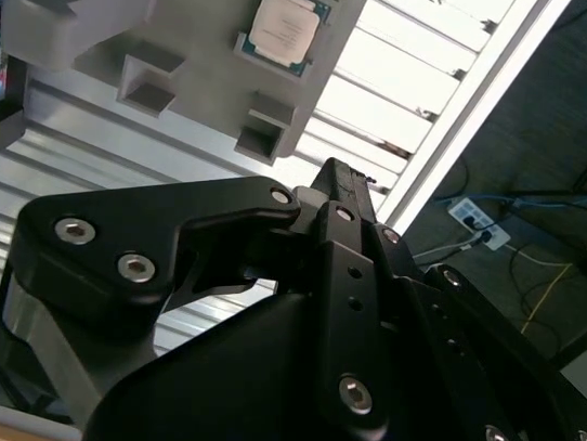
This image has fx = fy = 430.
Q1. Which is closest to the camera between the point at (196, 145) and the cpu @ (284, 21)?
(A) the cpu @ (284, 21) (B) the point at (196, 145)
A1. A

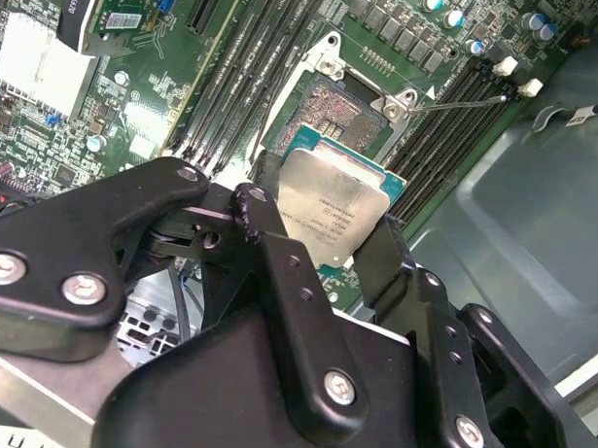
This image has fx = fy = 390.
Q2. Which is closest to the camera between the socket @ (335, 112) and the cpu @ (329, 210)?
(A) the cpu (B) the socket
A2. A

